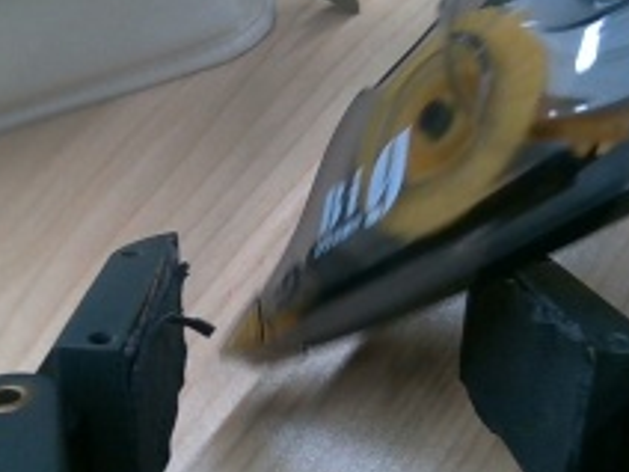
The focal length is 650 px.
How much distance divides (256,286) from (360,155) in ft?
0.158

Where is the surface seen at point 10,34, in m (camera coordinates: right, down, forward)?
(-0.074, -0.049, 0.153)

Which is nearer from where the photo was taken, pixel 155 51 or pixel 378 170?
pixel 378 170

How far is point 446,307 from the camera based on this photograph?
121mm

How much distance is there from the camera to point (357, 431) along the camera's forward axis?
4.33 inches

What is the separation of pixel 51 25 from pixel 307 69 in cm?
6.3

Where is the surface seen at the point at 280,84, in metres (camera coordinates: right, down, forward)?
(-0.009, -0.039, 0.168)

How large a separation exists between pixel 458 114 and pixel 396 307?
0.083 feet

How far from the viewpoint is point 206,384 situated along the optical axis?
0.121m

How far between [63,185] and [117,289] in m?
0.094

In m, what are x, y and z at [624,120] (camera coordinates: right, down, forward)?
(0.029, -0.011, 0.065)

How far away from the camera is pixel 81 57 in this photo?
164mm

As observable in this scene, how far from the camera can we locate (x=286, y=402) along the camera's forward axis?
0.380 feet

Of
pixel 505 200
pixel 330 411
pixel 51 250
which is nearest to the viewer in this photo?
pixel 505 200

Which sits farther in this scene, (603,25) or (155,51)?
(155,51)

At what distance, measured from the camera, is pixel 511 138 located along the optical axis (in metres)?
0.074

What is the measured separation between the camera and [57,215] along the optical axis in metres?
0.157

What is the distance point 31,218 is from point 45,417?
0.112 metres

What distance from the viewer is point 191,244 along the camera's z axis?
0.142 meters

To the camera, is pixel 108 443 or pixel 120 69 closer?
pixel 108 443

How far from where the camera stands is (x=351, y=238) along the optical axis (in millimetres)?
90

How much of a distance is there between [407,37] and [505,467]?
0.357 feet

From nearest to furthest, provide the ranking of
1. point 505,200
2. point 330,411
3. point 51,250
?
point 505,200 < point 330,411 < point 51,250
